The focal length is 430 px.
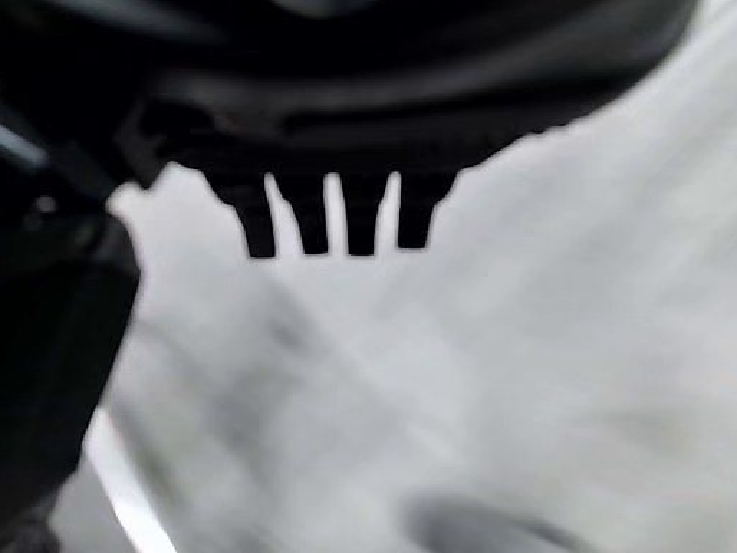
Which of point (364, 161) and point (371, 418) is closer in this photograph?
point (364, 161)

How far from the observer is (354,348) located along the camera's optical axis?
64.5cm

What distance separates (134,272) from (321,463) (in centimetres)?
60.1

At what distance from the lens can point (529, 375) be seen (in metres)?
0.601

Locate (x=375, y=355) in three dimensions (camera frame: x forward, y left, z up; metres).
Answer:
(0.635, -0.009, -0.115)

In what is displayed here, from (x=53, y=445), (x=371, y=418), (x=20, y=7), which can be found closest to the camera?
(x=20, y=7)

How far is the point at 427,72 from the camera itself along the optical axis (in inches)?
2.12

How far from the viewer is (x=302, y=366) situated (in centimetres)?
64.1

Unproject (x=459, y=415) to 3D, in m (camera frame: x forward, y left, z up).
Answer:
(0.595, -0.121, -0.188)

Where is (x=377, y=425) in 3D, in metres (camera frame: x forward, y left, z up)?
(0.606, -0.011, -0.207)

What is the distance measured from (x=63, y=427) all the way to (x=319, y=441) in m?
0.585

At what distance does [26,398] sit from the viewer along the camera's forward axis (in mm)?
59

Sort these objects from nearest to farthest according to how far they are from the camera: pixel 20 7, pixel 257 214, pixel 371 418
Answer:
pixel 20 7, pixel 257 214, pixel 371 418

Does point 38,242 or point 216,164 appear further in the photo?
point 216,164

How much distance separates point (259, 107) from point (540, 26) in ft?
0.118

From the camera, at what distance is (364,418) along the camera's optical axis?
0.612 m

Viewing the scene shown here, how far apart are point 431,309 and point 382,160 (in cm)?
57.6

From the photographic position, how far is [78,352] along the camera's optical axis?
0.199ft

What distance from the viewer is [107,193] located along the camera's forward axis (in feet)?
0.209

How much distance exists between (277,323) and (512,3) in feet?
2.095

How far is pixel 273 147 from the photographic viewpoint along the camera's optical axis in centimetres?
7.0

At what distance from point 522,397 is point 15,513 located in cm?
60.1
